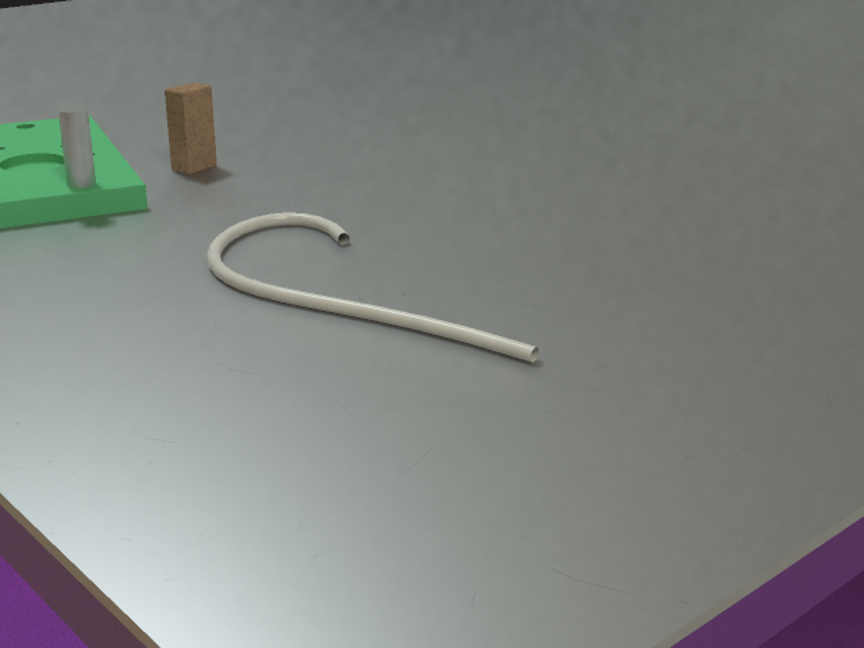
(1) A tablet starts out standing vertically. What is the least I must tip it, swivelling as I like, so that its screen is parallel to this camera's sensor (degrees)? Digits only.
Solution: 24
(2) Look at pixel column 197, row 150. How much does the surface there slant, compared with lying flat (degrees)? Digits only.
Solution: 90
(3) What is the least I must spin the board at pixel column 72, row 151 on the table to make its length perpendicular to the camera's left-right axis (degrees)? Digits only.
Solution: 25
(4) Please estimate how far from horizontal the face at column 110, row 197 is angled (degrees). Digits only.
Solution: 90
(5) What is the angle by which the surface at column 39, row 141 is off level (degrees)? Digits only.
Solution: 0
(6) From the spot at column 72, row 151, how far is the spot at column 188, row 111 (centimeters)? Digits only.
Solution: 9.3
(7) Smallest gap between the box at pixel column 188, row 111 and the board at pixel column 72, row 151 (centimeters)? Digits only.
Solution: 3.1
